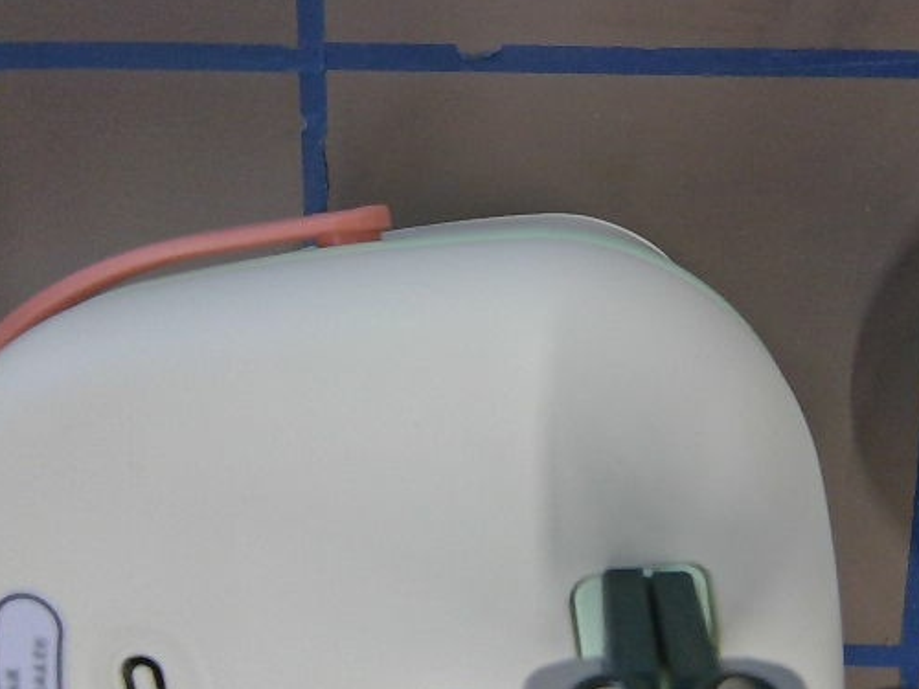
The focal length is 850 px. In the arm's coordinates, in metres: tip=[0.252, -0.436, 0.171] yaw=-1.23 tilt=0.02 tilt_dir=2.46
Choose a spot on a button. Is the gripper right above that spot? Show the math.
Button: pixel (592, 612)
Where the gripper would land: (618, 403)
Error right in the image ≈ -0.010 m
Error up in the image ≈ 0.004 m
Image right, in the arm's axes = (cos(yaw), sin(yaw)) = (cos(-1.23), sin(-1.23)) = (0.334, -0.942)
Image up, in the arm's axes = (-sin(yaw), cos(yaw)) = (0.942, 0.334)
Move = error right × image right + error up × image up = -0.010 × (0.334, -0.942) + 0.004 × (0.942, 0.334) = (0.000, 0.011) m
Goal = tip + move = (0.252, -0.436) + (0.000, 0.011) = (0.252, -0.425) m
Distance to move = √(0.000² + 0.011²) = 0.011 m
Lined up (within 0.02 m)? 0.011 < 0.02, so yes
